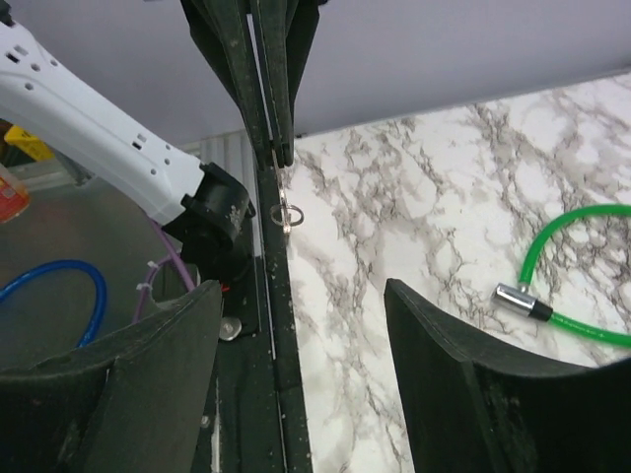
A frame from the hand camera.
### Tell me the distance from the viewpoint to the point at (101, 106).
Approximately 33.5 centimeters.

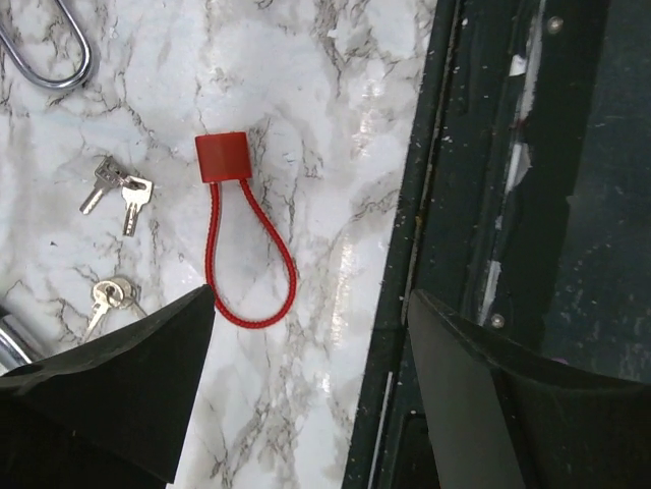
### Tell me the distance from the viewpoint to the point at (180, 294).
Approximately 28.3 centimeters.

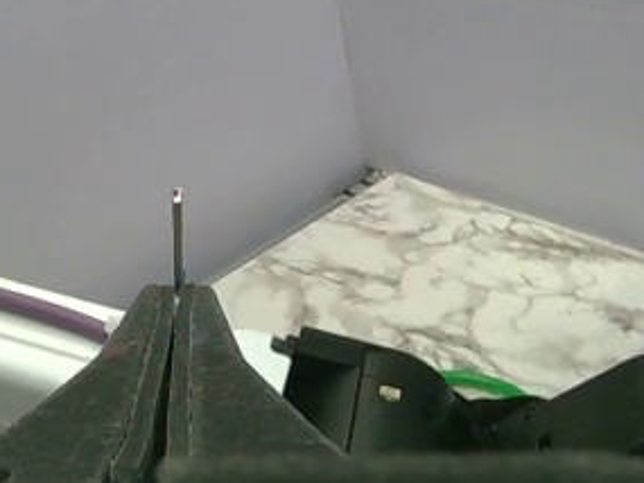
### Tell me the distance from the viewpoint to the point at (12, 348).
Approximately 28.8 centimeters.

